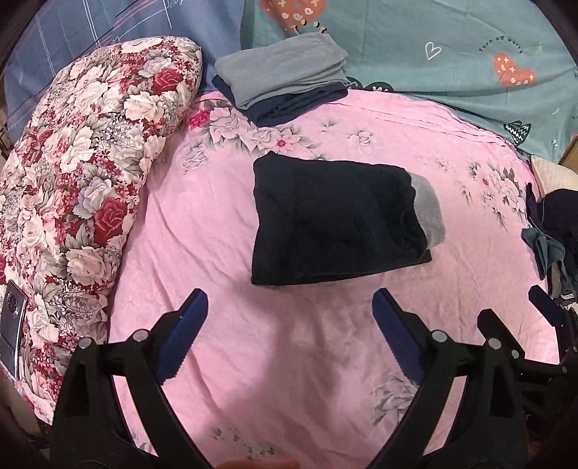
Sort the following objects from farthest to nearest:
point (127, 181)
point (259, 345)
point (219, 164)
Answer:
1. point (219, 164)
2. point (127, 181)
3. point (259, 345)

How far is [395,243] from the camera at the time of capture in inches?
9.73

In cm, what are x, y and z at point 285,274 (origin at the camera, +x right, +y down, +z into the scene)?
(-0.4, 4.9, 24.7)

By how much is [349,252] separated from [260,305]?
12.3 cm

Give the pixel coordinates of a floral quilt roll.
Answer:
(83,188)

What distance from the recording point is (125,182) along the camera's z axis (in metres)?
0.261

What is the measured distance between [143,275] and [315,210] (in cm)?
25.6

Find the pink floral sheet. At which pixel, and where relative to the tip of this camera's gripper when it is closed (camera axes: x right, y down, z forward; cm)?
[289, 361], offset (0.1, 11.6, 9.4)

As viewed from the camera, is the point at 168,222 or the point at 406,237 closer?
the point at 406,237

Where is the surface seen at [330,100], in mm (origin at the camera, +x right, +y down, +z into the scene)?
(87, -276, 410)

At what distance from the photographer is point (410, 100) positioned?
1.321 feet

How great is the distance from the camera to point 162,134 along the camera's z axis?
32.5 centimetres

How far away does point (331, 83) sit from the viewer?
381 mm

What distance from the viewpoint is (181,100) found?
0.352 m

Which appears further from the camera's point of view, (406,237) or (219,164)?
(219,164)

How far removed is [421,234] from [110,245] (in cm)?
41.7

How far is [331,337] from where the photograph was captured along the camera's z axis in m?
0.238

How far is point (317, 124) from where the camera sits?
0.394 metres

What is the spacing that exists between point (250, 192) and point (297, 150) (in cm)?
11.4
